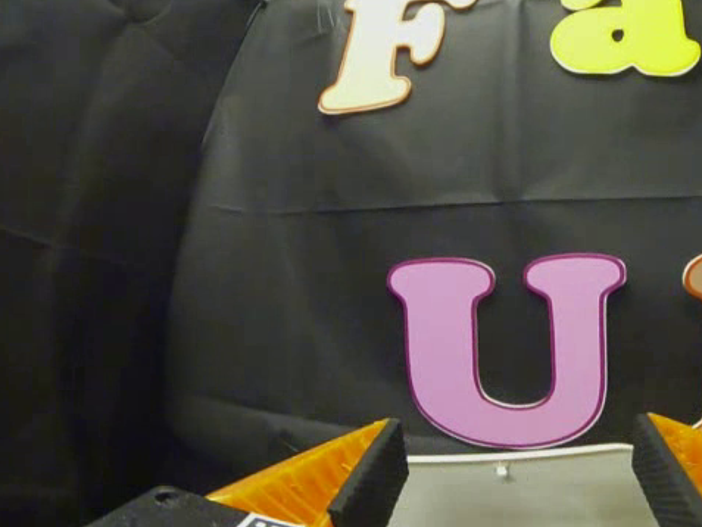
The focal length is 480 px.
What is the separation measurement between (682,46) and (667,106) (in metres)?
0.120

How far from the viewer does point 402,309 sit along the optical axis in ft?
2.096

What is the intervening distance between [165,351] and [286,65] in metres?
0.599

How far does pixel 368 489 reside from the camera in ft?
0.407

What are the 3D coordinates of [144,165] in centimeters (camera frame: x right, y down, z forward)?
(-33.9, -15.1, 67.9)

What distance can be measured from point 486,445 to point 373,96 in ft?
1.966

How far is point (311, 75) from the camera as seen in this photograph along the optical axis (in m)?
0.760

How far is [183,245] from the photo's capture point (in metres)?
0.774

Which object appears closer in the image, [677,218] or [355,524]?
[355,524]

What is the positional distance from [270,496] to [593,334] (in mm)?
499

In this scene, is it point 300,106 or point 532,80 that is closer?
point 532,80

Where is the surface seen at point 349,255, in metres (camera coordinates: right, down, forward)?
(-0.002, -0.013, 0.679)

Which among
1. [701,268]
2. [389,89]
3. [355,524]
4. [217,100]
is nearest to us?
[355,524]

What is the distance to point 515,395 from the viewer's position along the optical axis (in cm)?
55.7

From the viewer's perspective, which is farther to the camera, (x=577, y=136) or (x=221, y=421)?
(x=221, y=421)

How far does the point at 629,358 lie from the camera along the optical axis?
480 mm

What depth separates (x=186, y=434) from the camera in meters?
0.730

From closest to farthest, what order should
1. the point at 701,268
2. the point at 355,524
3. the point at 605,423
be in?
the point at 355,524, the point at 701,268, the point at 605,423

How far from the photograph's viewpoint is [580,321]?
0.509 m

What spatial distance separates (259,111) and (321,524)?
2.610ft

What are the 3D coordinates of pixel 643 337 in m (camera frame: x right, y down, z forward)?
(0.336, 0.114, 0.470)

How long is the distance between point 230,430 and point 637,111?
32.21 inches

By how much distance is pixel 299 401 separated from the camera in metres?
0.685
